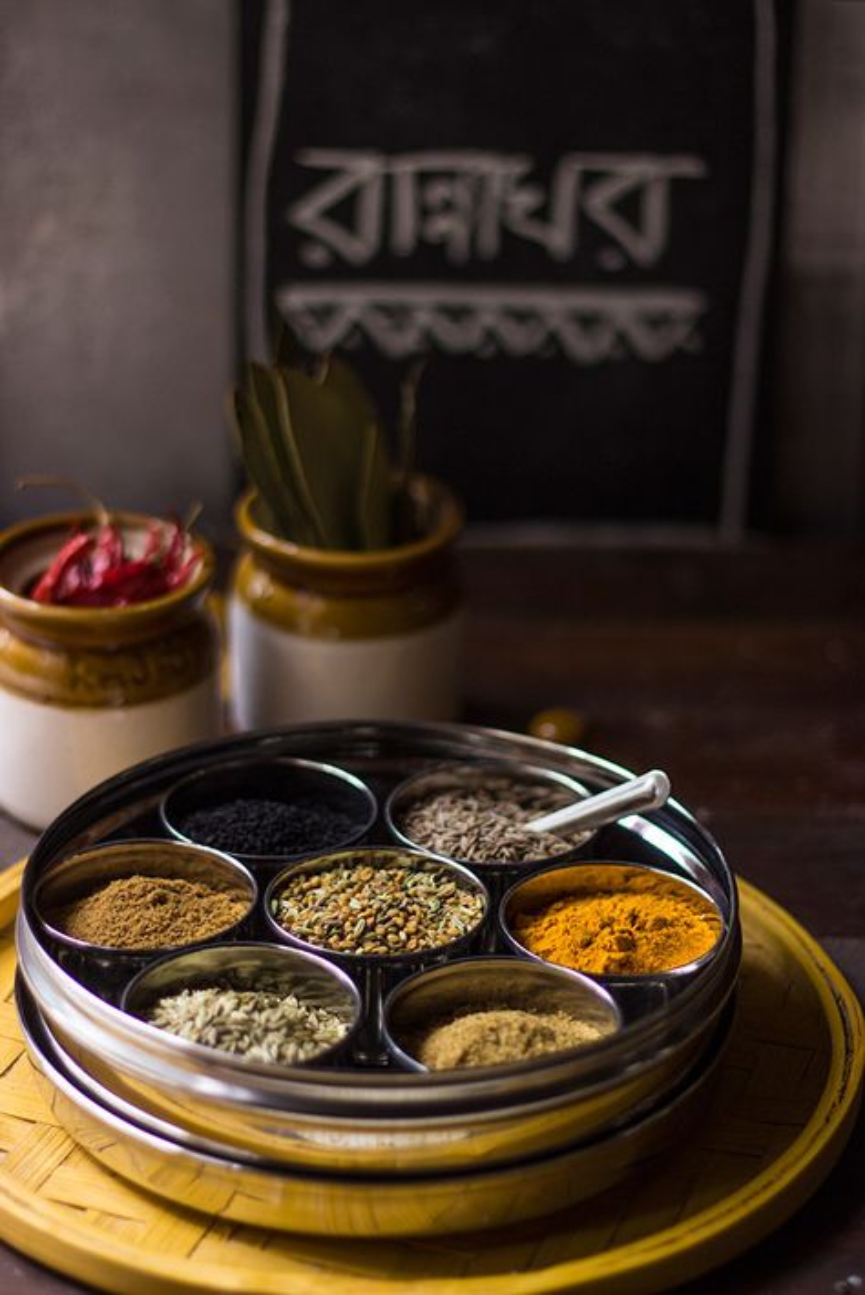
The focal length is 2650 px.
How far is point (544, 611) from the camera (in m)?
1.129
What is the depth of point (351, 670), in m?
0.954
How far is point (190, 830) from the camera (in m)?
0.850
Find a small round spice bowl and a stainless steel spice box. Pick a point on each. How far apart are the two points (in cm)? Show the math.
Small round spice bowl: pixel (249, 1005), depth: about 76.5 cm
Stainless steel spice box: pixel (375, 1100), depth: about 71.5 cm
Difference in the image plane: about 4.2 cm
Depth difference = 76.5 - 71.5 = 5.0 cm
Straight-line distance = sqrt(difference in the image plane^2 + depth difference^2) = sqrt(4.2^2 + 5.0^2) = 6.5 cm
